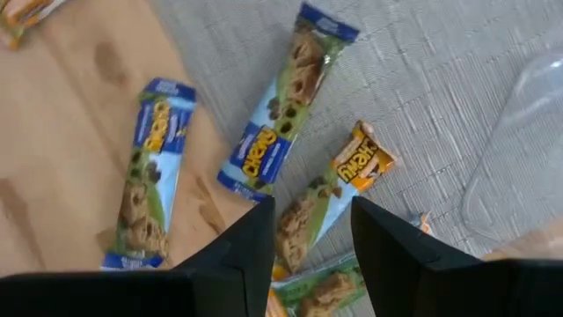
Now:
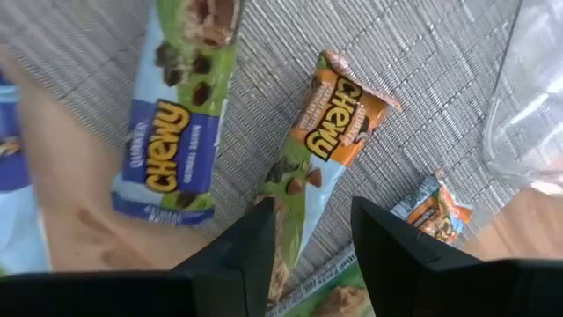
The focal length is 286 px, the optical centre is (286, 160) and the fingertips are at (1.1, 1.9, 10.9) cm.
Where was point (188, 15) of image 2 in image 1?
[291, 87]
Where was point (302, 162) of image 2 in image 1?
[331, 180]
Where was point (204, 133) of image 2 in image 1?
[281, 149]
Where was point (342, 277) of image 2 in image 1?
[341, 267]
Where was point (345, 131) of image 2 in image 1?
[362, 169]
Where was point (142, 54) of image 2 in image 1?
[261, 101]
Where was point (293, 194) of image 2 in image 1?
[322, 198]
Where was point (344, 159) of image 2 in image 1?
[359, 186]
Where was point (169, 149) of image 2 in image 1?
[260, 153]
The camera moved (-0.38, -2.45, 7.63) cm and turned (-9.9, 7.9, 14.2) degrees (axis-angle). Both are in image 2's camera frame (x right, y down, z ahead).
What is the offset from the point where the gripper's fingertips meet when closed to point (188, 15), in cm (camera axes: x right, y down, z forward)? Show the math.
Match in image 1: (291, 87)
Lens distortion: small
With the camera's turn undone = (291, 87) rotated by (9.9, -7.9, -14.2) degrees = (225, 37)
Parallax in x = 225 - 188 = 37 px
Pixels from centre = 225 - 286 = -61 px
Depth = (focal length * move right - pixels from centre * move ahead) / parallax = (286 * (-0.38) - (-61) * 7.63) / 37 = (-108.68 - (-465.43)) / 37 = 356.75 / 37 = 9.6 cm
Right of the camera = (x - centre x) * depth / focal length = (188 - 286) * 9.6 / 286 = -3.3 cm
Down from the camera = (y - centre y) * depth / focal length = (15 - 160) * 9.6 / 286 = -4.9 cm
Offset = (right, down, depth) - fingertips = (-3.3, -4.9, 9.6) - (1.1, 1.9, 10.9) = (-4.4, -6.8, -1.3) cm
Between the fingers? no
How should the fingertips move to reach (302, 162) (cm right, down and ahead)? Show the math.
Match in image 1: (331, 180)
Lens distortion: small
With the camera's turn undone = (331, 180) rotated by (9.9, -7.9, -14.2) degrees = (289, 124)
Parallax in y = 124 - 162 = -38 px
Pixels from centre = 124 - 160 = -36 px
Depth = (focal length * move down - pixels from centre * move ahead) / parallax = (286 * (-2.45) - (-36) * 7.63) / (-38) = (-700.7 - (-274.68)) / (-38) = -426.02 / (-38) = 11.2 cm
Right of the camera = (x - centre x) * depth / focal length = (302 - 286) * 11.2 / 286 = 0.6 cm
Down from the camera = (y - centre y) * depth / focal length = (162 - 160) * 11.2 / 286 = 0.1 cm
Offset = (right, down, depth) - fingertips = (0.6, 0.1, 11.2) - (1.1, 1.9, 10.9) = (-0.5, -1.8, 0.3) cm
Between the fingers? maybe
